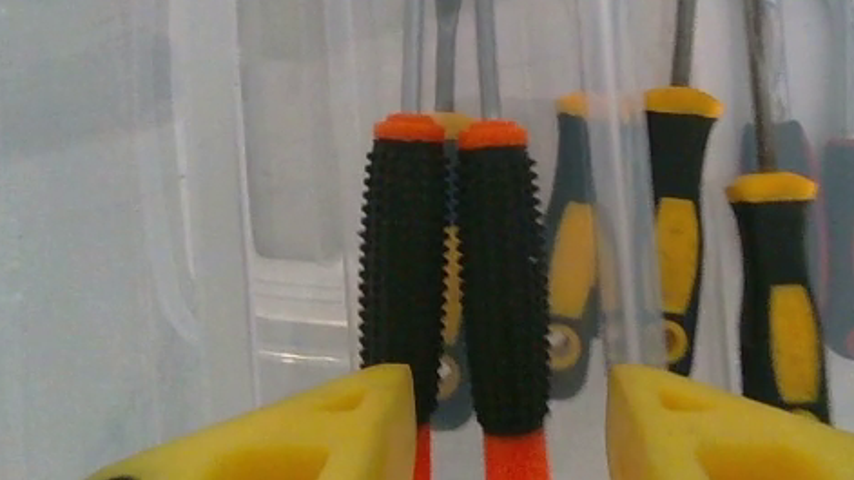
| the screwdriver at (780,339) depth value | 139 millimetres |
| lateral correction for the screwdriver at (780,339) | Right |
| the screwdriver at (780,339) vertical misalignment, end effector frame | 24 millimetres down |
